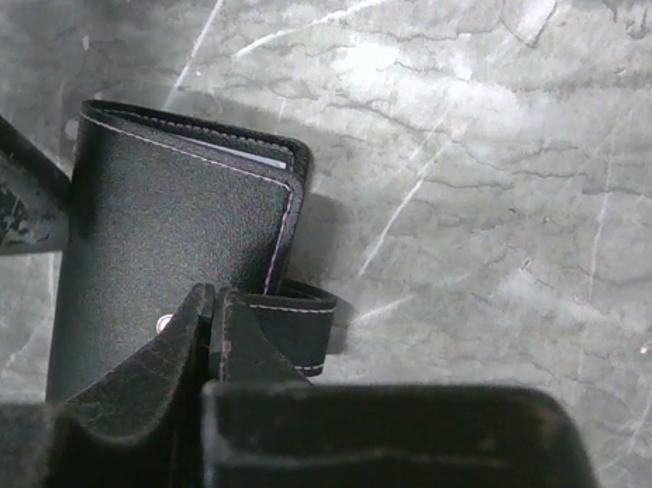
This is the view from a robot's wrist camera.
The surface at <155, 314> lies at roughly 0.171 meters from the camera.
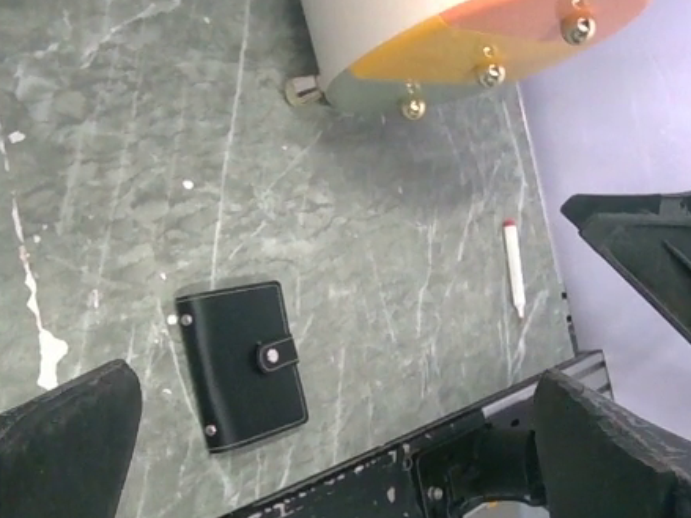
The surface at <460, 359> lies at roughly 0.645 meters from the camera.
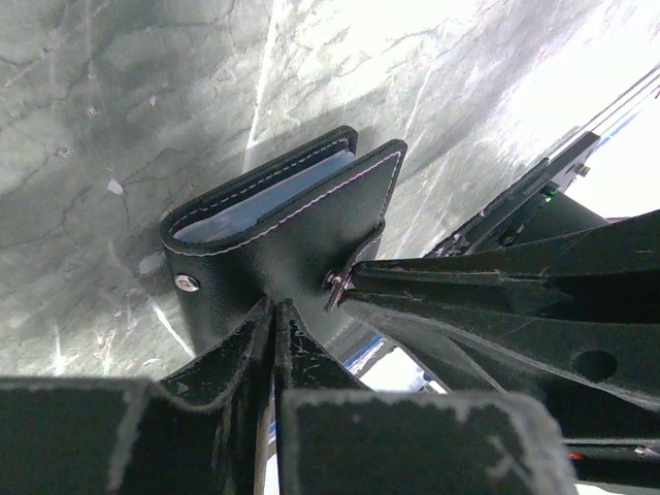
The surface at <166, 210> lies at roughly 0.110 meters from the camera.
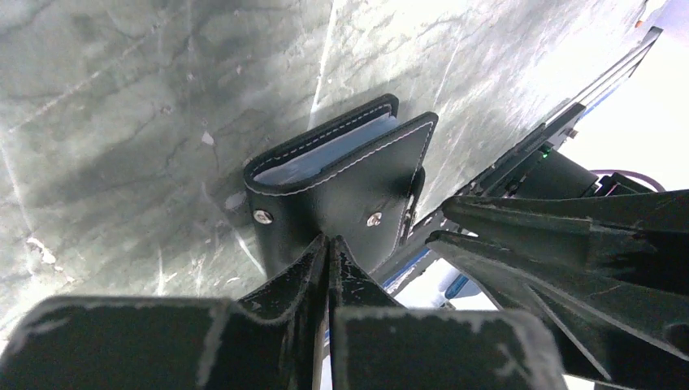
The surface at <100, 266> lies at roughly 0.100 meters from the camera.
